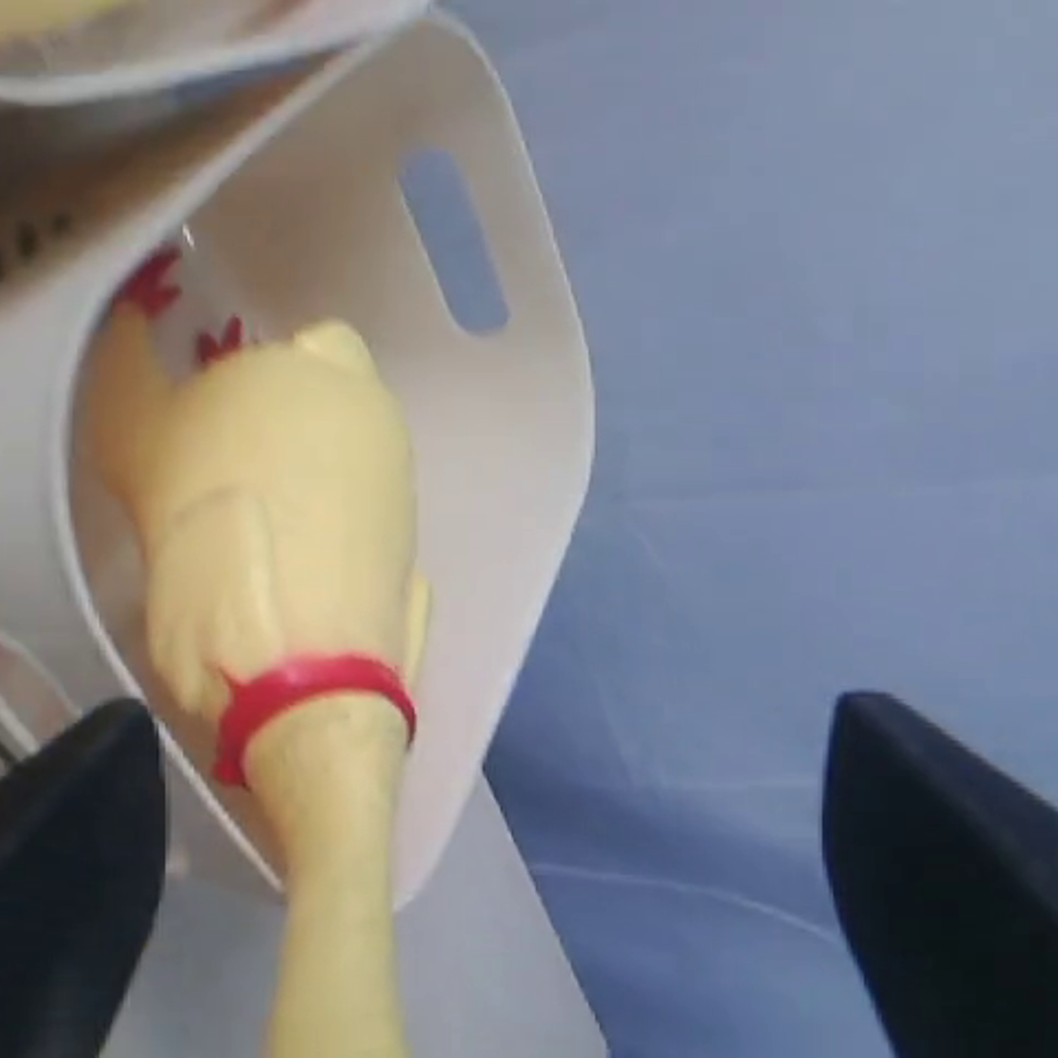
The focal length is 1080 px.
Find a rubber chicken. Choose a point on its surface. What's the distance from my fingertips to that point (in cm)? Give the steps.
Where the fingertips would meet: pixel (493, 772), depth ≈ 12.0 cm
Rubber chicken: pixel (258, 472), depth ≈ 26.8 cm
Ahead = object depth − fingertip depth = 26.8 − 12.0 = 14.8 cm
Right of the fingertips ≈ -5.9 cm
Down from the fingertips ≈ -3.5 cm
Total distance = √(ahead² + right² + down²) = √(14.8² + (-5.9)² + (-3.5)²) = 16.3 cm
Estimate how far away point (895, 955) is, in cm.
10.5
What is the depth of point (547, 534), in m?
0.39
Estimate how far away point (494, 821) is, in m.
0.64
